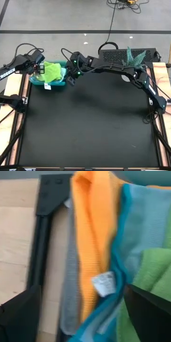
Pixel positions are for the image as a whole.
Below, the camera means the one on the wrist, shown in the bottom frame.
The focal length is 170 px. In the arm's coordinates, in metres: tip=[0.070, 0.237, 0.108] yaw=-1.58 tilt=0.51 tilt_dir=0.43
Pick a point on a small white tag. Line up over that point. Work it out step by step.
Small white tag: pixel (104, 283)
Where the gripper would land: (89, 290)
Gap right in the image ≈ 0.013 m
Gap up in the image ≈ 0.006 m
Image right, in the arm's axes = (cos(yaw), sin(yaw)) = (cos(-1.58), sin(-1.58)) = (-0.009, -1.000)
Image up, in the arm's axes = (-sin(yaw), cos(yaw)) = (1.000, -0.009)
Move = gap right × image right + gap up × image up = 0.013 × (-0.009, -1.000) + 0.006 × (1.000, -0.009) = (0.006, -0.013) m
New position = tip + move = (0.070, 0.237) + (0.006, -0.013) = (0.076, 0.224) m
Length of the move = √(0.006² + (-0.013)²) = 0.014 m
Lined up before moving (within 0.02 m)? 0.014 < 0.02, so yes
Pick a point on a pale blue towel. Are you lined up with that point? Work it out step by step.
Pale blue towel: pixel (146, 216)
Where the gripper would land: (89, 290)
Gap right in the image ≈ 0.056 m
Gap up in the image ≈ 0.074 m
Image right, in the arm's axes = (cos(yaw), sin(yaw)) = (cos(-1.58), sin(-1.58)) = (-0.009, -1.000)
Image up, in the arm's axes = (-sin(yaw), cos(yaw)) = (1.000, -0.009)
Move = gap right × image right + gap up × image up = 0.056 × (-0.009, -1.000) + 0.074 × (1.000, -0.009) = (0.073, -0.057) m
New position = tip + move = (0.070, 0.237) + (0.073, -0.057) = (0.143, 0.180) m
Length of the move = √(0.073² + (-0.057)²) = 0.093 m
Lined up (within 0.02 m)? 0.093 ≥ 0.02, so no
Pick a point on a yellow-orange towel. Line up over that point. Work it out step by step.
Yellow-orange towel: pixel (90, 237)
Where the gripper would land: (89, 290)
Gap right in the image ≈ 0.002 m
Gap up in the image ≈ 0.048 m
Image right, in the arm's axes = (cos(yaw), sin(yaw)) = (cos(-1.58), sin(-1.58)) = (-0.009, -1.000)
Image up, in the arm's axes = (-sin(yaw), cos(yaw)) = (1.000, -0.009)
Move = gap right × image right + gap up × image up = 0.002 × (-0.009, -1.000) + 0.048 × (1.000, -0.009) = (0.048, -0.002) m
New position = tip + move = (0.070, 0.237) + (0.048, -0.002) = (0.118, 0.235) m
Length of the move = √(0.048² + (-0.002)²) = 0.048 m
Lined up before moving (within 0.02 m)? 0.048 ≥ 0.02, so no
